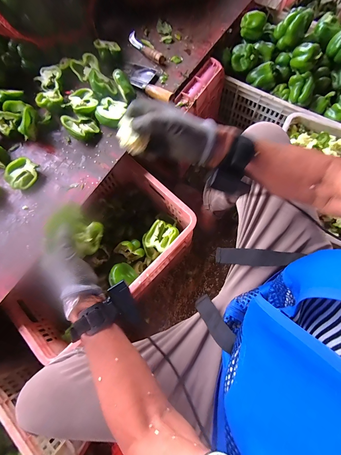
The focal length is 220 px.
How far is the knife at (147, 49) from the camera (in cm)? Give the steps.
Edges: (129, 35), (164, 64)
Physical size parallel to the image plane ≈ 14.2 cm
Apparent size = √((164 - 129)² + (64 - 35)²) = 45 px
Depth = focal length · physical size / apparent size = 220 · 14.2 / 45 = 69.4 cm
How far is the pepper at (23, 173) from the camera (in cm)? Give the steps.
Edges: (3, 174), (38, 174)
Physical size parallel to the image plane ≈ 9.1 cm
Apparent size = 38 - 3 = 35 px
Depth = focal length · physical size / apparent size = 220 · 9.1 / 35 = 57.2 cm
